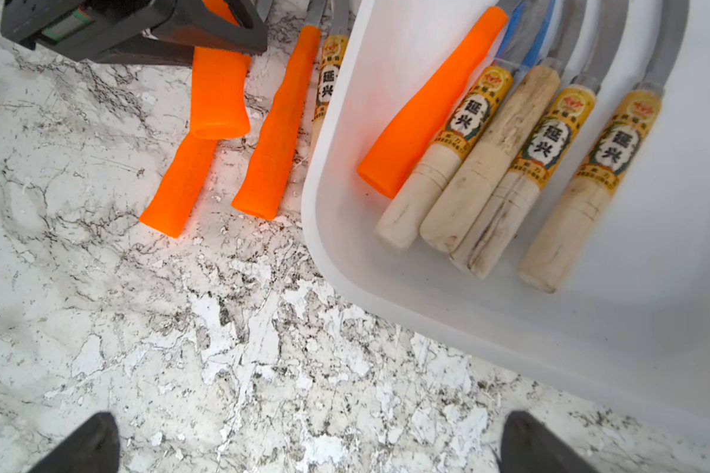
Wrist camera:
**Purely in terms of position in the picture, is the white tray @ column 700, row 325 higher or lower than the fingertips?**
The white tray @ column 700, row 325 is higher in the picture.

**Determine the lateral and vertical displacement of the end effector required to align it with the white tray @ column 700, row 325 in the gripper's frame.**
Move 22.2 centimeters right and 6.4 centimeters down.

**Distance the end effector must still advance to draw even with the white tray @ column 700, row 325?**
11.0 centimeters more.

